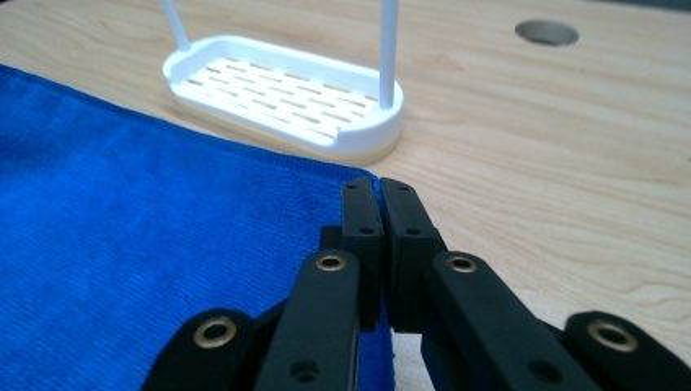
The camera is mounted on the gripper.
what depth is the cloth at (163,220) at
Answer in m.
0.173
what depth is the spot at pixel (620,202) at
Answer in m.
0.172
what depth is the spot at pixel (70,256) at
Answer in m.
0.163
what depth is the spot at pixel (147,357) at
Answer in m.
0.116
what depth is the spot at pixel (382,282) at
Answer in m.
0.085
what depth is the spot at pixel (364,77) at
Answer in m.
0.217
